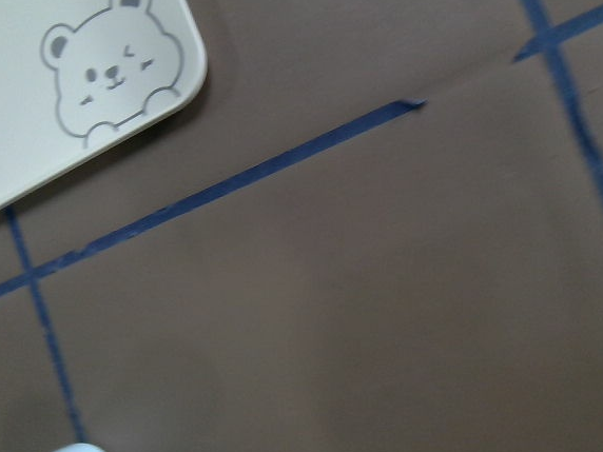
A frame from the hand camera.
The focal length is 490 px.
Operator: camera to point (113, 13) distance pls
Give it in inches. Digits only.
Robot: 14.1
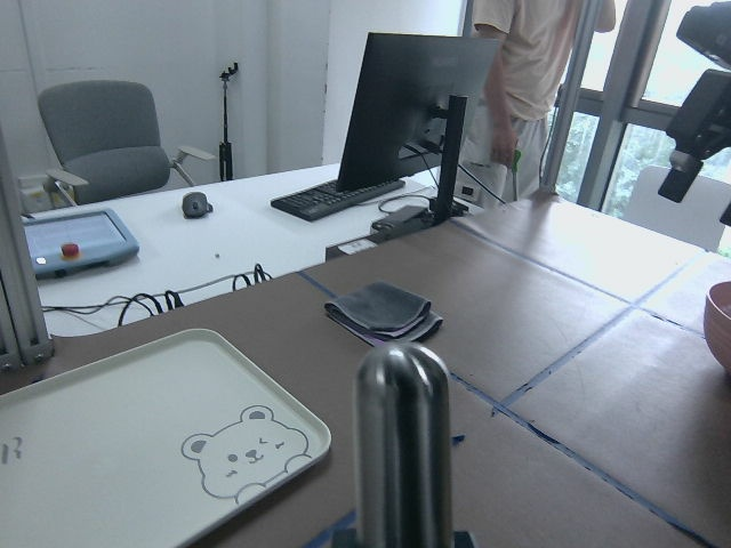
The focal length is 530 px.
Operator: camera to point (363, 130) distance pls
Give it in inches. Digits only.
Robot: 41.9
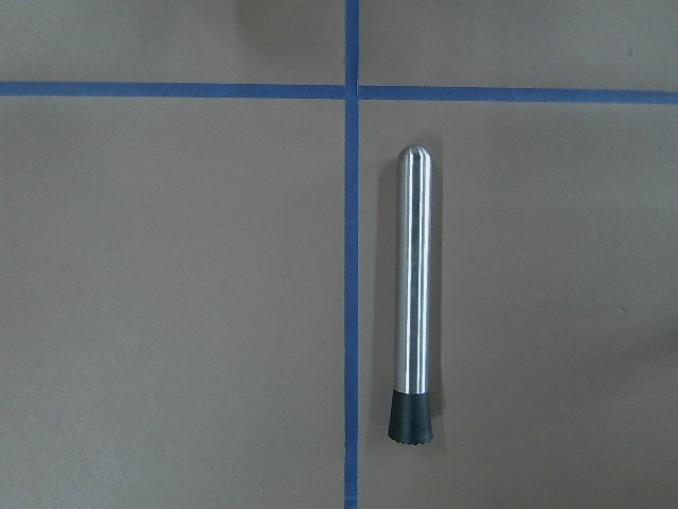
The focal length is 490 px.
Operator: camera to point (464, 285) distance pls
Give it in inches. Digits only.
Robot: 14.4
